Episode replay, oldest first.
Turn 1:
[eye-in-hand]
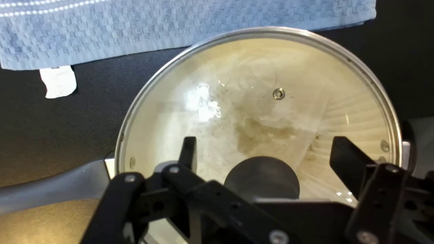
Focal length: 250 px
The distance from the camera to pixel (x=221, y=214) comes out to 81 millimetres.
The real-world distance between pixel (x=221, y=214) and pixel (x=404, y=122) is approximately 246 millimetres.
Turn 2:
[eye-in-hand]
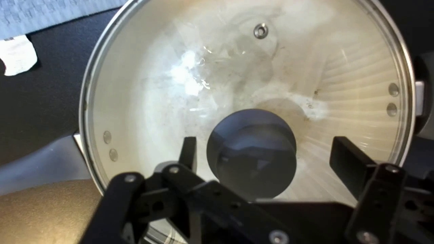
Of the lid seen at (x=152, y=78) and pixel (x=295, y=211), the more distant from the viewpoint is the lid seen at (x=152, y=78).
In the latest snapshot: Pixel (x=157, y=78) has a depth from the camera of 253 millimetres.
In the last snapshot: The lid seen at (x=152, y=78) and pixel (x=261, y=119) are 136 millimetres apart.
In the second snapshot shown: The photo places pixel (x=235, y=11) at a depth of 233 millimetres.
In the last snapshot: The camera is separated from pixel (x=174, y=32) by 234 millimetres.
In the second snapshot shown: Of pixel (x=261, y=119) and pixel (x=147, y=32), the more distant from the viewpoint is pixel (x=147, y=32).
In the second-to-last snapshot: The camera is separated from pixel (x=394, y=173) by 113 millimetres.
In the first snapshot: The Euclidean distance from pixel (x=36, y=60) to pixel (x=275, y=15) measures 262 millimetres.
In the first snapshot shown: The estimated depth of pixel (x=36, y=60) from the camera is 271 millimetres.
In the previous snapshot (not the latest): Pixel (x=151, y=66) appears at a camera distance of 280 millimetres.
